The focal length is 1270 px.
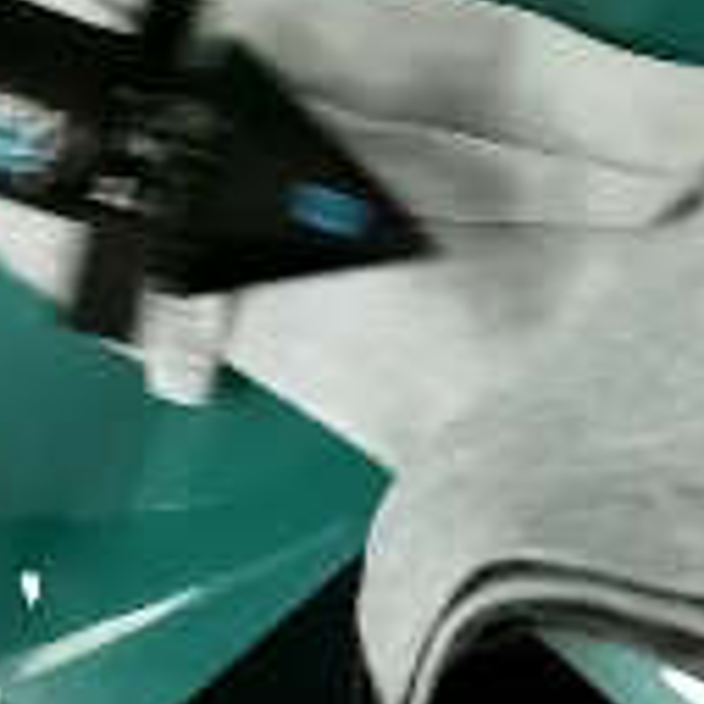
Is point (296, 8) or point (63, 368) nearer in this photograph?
point (296, 8)

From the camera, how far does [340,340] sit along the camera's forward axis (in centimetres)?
39.9

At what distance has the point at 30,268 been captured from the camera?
1.739ft

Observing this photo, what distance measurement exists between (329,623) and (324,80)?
0.271 m

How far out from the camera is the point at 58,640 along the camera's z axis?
542 mm

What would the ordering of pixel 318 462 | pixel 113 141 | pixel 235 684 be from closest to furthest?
pixel 235 684, pixel 113 141, pixel 318 462

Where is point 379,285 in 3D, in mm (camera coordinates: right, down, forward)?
(8, -20, 381)

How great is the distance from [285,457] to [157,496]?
73 millimetres

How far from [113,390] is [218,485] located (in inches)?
2.75

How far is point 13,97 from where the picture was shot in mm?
286

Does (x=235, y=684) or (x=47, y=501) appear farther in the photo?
(x=47, y=501)

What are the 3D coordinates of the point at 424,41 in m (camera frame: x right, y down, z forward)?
(0.021, -0.090, 0.371)

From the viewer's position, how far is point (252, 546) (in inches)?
18.26

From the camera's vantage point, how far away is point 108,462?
1.700 ft

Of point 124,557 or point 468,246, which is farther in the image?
point 124,557

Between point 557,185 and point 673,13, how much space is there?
5.5cm

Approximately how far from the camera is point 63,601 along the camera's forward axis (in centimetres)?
54.0

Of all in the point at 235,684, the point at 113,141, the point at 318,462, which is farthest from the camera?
the point at 318,462

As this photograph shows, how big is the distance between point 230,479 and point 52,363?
0.379 ft

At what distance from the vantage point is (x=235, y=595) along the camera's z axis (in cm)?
47.0

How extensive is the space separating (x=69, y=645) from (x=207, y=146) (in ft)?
1.020

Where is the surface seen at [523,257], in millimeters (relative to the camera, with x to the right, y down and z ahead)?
(48, -26, 357)

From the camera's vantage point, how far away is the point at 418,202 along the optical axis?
370 millimetres
